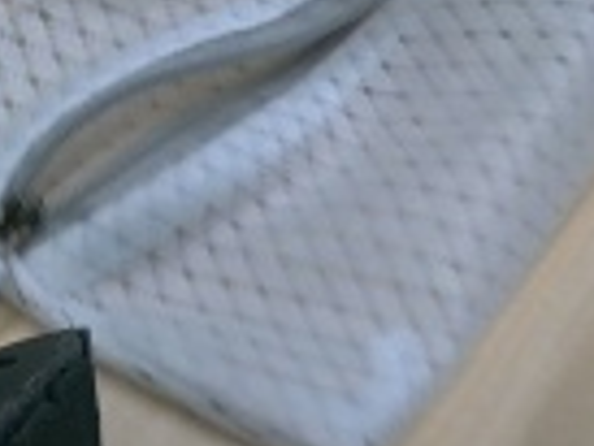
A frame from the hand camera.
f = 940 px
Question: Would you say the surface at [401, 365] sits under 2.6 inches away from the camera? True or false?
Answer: False.

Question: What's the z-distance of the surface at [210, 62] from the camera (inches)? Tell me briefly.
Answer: Somewhere near 7.4 inches.

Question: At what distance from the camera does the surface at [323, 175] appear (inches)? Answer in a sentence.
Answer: The camera is 7.1 inches from the surface at [323, 175].

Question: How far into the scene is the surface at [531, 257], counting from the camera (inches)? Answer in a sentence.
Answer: It's 6.8 inches away.

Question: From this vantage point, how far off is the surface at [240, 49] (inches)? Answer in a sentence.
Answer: That's 7.4 inches.

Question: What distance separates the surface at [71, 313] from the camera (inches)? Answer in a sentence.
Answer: Its depth is about 6.4 inches.

